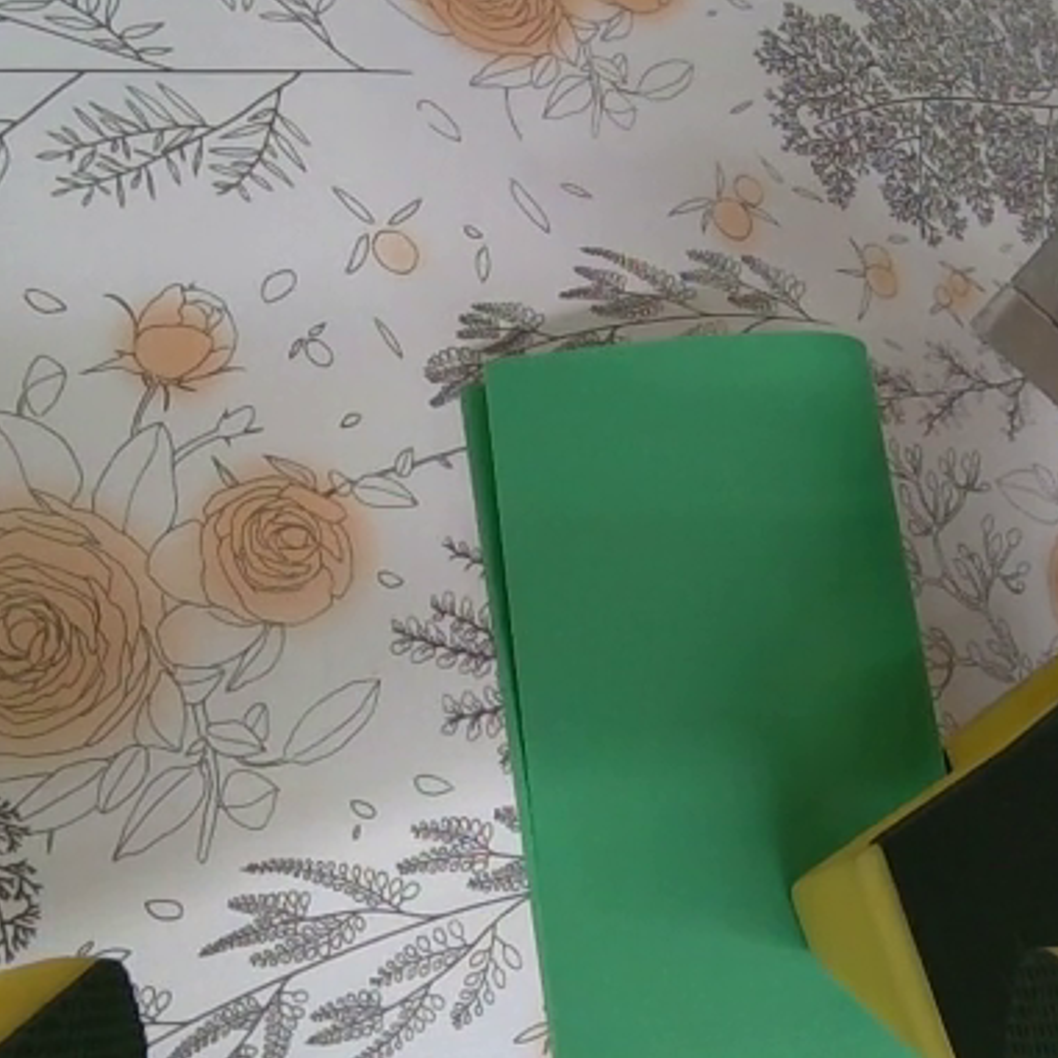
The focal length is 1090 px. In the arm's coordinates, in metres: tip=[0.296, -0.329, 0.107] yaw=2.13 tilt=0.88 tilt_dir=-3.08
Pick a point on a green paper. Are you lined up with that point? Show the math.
Green paper: pixel (715, 678)
Going straight down, the gripper lands at: (282, 972)
Gap right in the picture ≈ 0.078 m
Gap up in the picture ≈ 0.053 m
Picture right, in the arm's axes = (cos(yaw), sin(yaw)) = (cos(2.13), sin(2.13)) = (-0.531, 0.848)
Picture up, in the arm's axes = (-sin(yaw), cos(yaw)) = (-0.848, -0.531)
Move = gap right × picture right + gap up × picture up = 0.078 × (-0.531, 0.848) + 0.053 × (-0.848, -0.531) = (-0.086, 0.038) m
Target = tip + move = (0.296, -0.329) + (-0.086, 0.038) = (0.210, -0.291) m
Length of the move = √((-0.086)² + 0.038²) = 0.094 m
Lined up (within 0.02 m)? 0.094 ≥ 0.02, so no
